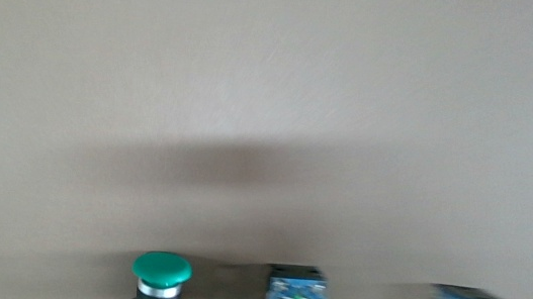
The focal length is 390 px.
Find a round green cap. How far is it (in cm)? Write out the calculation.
Position in the image: (161, 269)
Endpoints: (132, 270), (191, 270)
Span in the image = 191 - 132 = 59 px
Actual span ≈ 3.7 cm
Depth = focal length · actual span / span in the image = 390 · 3.7 / 59 = 24.5 cm
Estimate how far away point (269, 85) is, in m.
0.253
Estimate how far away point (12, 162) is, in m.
0.273
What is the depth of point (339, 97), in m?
0.251
